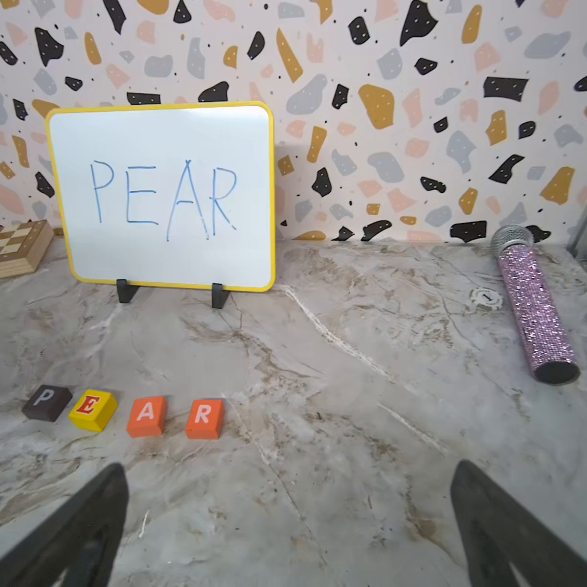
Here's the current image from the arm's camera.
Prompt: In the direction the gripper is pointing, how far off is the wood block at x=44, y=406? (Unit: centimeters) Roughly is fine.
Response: The wood block at x=44, y=406 is 18 centimeters ahead.

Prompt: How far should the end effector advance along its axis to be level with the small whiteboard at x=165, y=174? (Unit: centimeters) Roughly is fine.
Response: Approx. 37 centimeters.

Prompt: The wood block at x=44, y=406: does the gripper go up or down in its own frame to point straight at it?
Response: You'd move down.

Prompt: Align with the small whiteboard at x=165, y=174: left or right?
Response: Left.

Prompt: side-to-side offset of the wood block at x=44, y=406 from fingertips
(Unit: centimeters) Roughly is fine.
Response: Close to 24 centimeters to the left.

